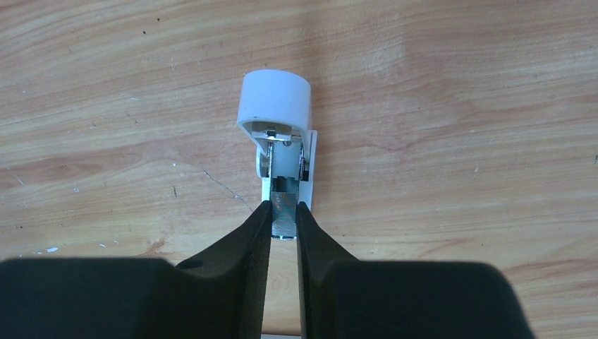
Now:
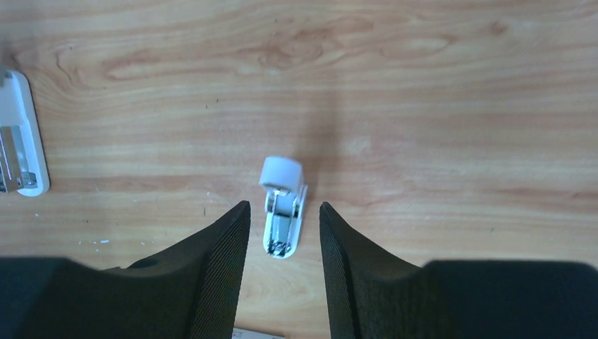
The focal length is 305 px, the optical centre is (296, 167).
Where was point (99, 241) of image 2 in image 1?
[46, 251]
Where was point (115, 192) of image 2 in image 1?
[47, 182]
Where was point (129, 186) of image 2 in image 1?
[63, 170]
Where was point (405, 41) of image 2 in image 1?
out of view
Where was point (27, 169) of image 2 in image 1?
out of view
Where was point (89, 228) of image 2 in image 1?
[27, 235]
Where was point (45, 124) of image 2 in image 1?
out of view
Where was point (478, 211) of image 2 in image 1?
[575, 132]
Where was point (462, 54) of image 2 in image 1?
out of view
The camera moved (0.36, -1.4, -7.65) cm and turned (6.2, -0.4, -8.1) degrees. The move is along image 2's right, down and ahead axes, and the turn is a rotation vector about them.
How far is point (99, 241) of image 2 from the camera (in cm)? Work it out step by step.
Same point in image 1: (46, 251)
Lens distortion: small
Corrected for the turn = (46, 251) rotated by (-6.2, 0.4, 8.1) degrees = (30, 250)
Shift in x = 30 - 99 = -69 px
Pixels from centre = 30 - 296 = -266 px
Depth = (focal length × move right - pixels from centre × move ahead) / shift = (305 × 0.36 - (-266) × (-7.65)) / (-69) = (109.8 - 2034.9) / (-69) = -1925.1 / (-69) = 27.9 cm
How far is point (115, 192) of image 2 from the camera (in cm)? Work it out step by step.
Same point in image 1: (47, 182)
Lens distortion: small
Corrected for the turn = (47, 182) rotated by (-6.2, 0.4, 8.1) degrees = (47, 180)
Shift in x = 47 - 115 = -68 px
Pixels from centre = 47 - 296 = -249 px
Depth = (focal length × move right - pixels from centre × move ahead) / shift = (305 × 0.36 - (-249) × (-7.65)) / (-68) = (109.8 - 1904.85) / (-68) = -1795.05 / (-68) = 26.4 cm
